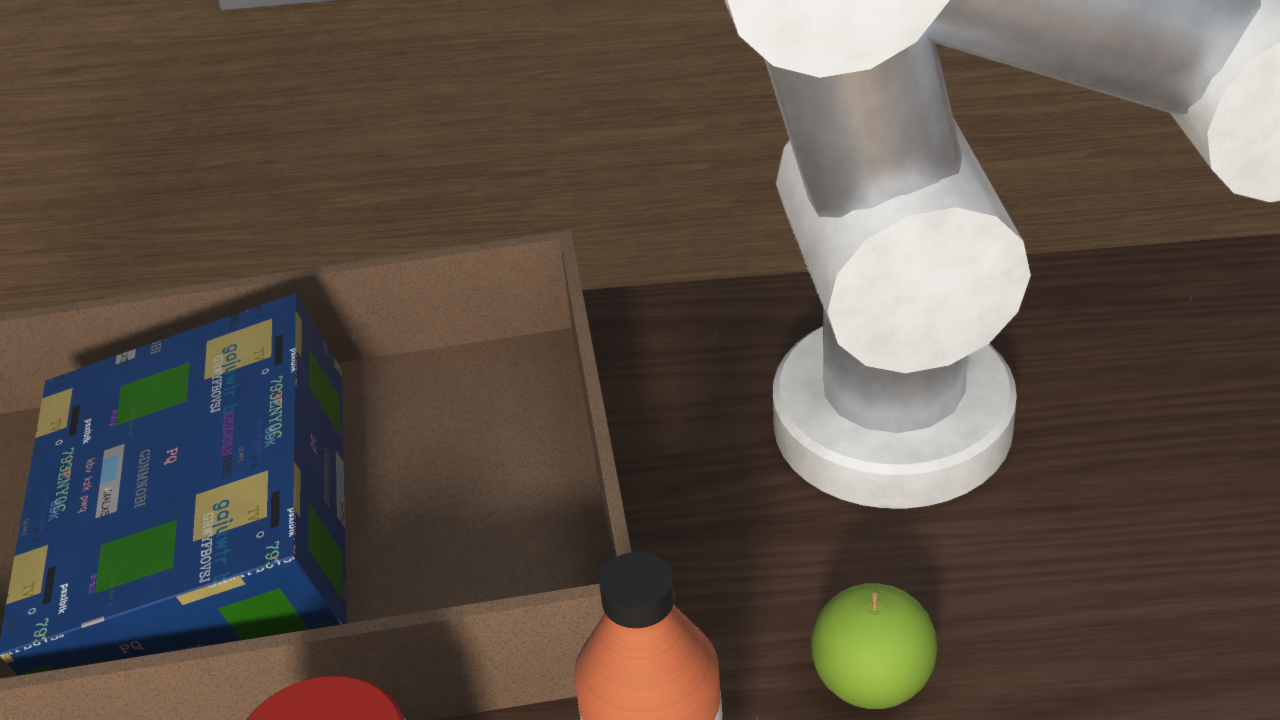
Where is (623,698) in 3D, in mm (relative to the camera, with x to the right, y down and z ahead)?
(-7, 140, 723)

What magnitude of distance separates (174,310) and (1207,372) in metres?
0.630

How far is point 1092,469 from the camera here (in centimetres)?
100.0

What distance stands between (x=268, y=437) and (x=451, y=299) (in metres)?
0.204

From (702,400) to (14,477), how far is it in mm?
421

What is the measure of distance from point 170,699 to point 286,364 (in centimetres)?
19.9

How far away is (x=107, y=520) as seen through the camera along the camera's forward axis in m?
0.919

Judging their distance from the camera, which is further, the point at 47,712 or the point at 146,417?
the point at 146,417

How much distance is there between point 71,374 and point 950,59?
2.088 m

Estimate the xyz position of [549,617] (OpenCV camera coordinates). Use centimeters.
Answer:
(-4.5, 12.7, 86.3)

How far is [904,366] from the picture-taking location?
928 millimetres

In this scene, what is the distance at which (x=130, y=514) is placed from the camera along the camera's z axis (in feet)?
3.008

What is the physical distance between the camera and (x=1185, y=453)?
1.004 meters

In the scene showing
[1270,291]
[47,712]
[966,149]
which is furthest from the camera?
[1270,291]

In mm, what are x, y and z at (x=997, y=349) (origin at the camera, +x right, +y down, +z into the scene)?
(222, -7, 1084)

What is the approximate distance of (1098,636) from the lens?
910 millimetres

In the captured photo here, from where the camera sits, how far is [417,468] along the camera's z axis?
1.039 meters

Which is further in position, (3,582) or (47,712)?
(3,582)

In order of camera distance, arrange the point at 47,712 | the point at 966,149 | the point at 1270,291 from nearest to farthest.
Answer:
the point at 47,712
the point at 966,149
the point at 1270,291

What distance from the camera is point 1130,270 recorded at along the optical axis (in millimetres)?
1131

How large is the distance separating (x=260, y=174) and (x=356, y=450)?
180.0 cm

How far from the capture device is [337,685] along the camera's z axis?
0.757 metres
